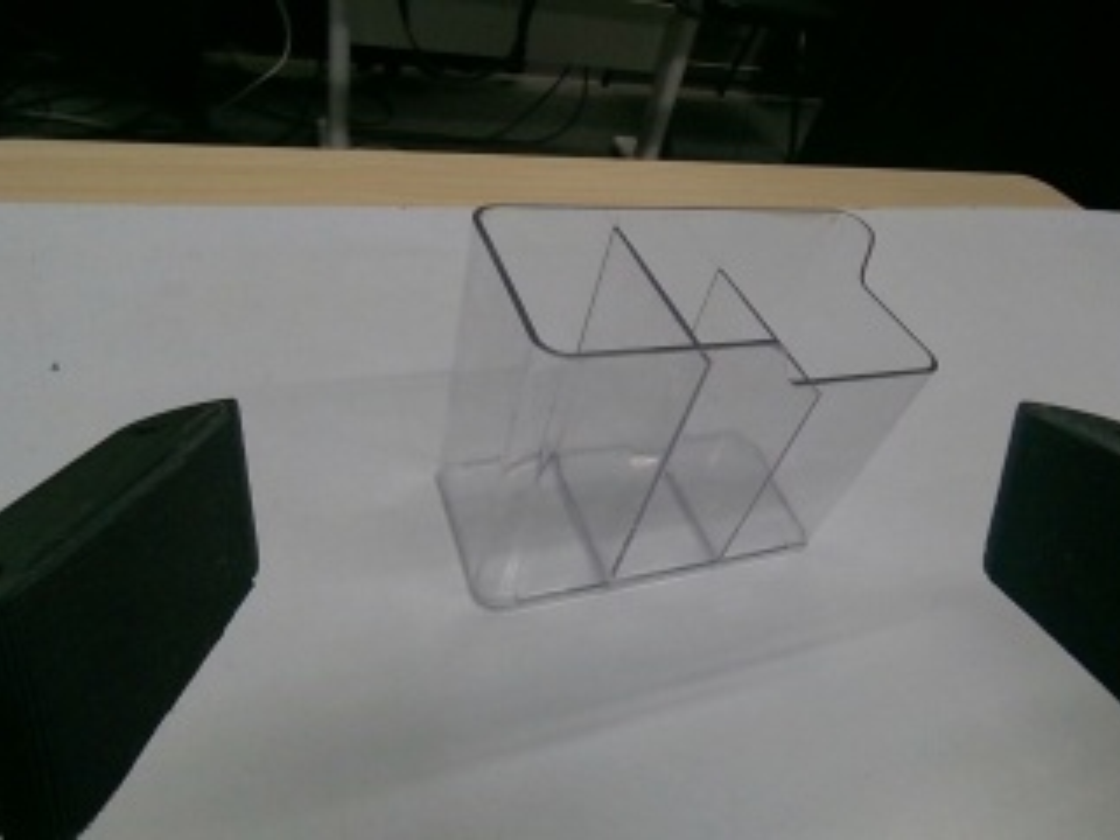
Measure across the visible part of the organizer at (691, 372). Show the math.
Actual size ≈ 11.4 cm
Edge pixels: (687, 211), (687, 568)
Apparent size = 568 − 211 = 357 px
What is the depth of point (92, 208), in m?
0.324
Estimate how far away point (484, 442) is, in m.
0.206
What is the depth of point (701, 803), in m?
0.203
